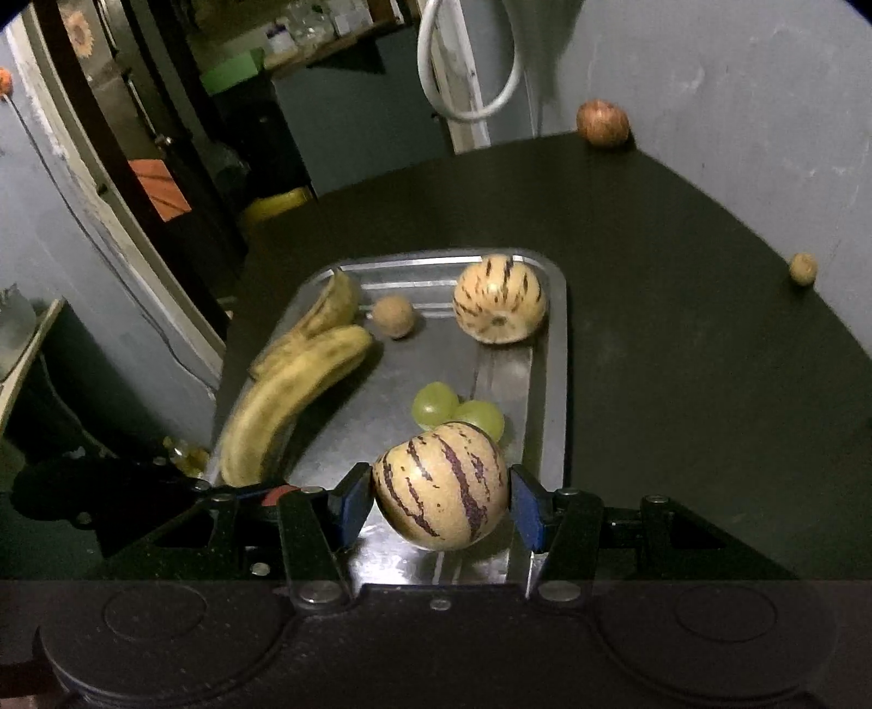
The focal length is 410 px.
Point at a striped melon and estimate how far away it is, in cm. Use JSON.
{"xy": [440, 483], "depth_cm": 12.4}
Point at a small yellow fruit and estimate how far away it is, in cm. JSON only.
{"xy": [392, 313], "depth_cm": 25.8}
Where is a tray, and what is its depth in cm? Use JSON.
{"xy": [361, 417], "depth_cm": 24.3}
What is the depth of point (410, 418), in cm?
23.5
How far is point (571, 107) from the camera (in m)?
0.503
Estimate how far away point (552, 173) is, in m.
0.381
